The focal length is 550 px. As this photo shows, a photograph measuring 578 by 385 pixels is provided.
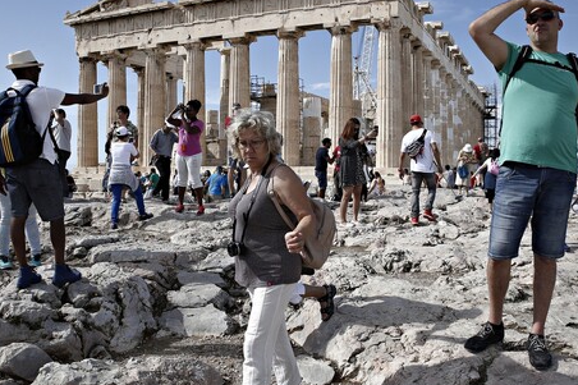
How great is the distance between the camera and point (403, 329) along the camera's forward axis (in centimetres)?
420

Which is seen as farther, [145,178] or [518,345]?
[145,178]

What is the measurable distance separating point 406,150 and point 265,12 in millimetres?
19145

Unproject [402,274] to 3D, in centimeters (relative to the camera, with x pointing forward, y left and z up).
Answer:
(618, -128, -92)

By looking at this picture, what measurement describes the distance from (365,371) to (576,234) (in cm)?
544

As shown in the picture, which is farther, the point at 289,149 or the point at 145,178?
the point at 289,149

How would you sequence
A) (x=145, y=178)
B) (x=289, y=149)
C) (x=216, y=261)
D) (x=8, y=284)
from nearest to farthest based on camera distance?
(x=8, y=284), (x=216, y=261), (x=145, y=178), (x=289, y=149)

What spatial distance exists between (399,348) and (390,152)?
1947 centimetres

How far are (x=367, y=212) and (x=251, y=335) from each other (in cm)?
821

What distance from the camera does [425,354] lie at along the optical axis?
3697mm

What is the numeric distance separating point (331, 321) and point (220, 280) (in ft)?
5.74

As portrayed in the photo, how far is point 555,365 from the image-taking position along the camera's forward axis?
327 centimetres

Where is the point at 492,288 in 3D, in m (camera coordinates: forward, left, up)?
(3.44, -1.29, -0.61)

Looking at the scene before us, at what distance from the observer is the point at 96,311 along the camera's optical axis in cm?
485

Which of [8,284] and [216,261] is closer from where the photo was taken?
[8,284]

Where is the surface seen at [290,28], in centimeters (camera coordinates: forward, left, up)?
(2539, -10, 756)

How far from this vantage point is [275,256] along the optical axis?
316cm

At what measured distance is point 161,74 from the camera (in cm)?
3025

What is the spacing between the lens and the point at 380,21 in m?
23.2

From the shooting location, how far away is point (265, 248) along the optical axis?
3.19 m

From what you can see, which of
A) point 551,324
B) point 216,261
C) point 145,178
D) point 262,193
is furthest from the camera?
point 145,178

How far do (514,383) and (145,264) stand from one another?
4028mm

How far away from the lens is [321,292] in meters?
4.44
